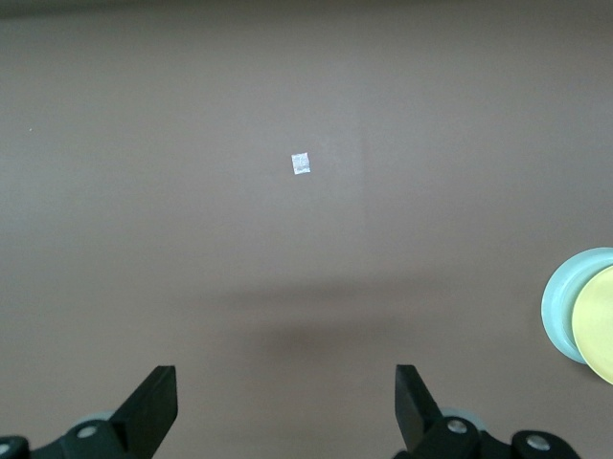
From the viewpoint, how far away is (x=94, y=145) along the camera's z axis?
565 millimetres

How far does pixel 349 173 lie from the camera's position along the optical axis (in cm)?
55.3

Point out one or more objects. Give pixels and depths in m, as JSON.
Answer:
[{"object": "small square marker", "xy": [300, 163], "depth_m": 0.555}]

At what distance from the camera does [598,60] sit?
0.528m

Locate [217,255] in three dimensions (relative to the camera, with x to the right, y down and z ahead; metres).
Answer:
(-0.140, 0.034, 0.569)

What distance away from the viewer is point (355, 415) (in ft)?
1.893

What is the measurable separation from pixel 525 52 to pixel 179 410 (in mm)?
755

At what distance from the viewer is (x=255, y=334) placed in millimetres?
575

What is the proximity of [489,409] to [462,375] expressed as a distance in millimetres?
70

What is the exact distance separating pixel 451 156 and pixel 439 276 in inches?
7.10

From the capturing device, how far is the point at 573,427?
1.857 ft

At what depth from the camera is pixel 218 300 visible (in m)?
0.573

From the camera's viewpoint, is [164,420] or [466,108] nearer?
[164,420]

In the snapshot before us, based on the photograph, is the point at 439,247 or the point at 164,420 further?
the point at 439,247

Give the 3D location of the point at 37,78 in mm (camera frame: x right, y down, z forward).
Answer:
(-414, -236, 561)

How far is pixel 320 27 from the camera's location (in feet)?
1.772

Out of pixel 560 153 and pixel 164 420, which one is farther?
pixel 560 153

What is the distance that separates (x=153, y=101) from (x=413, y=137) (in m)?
0.392
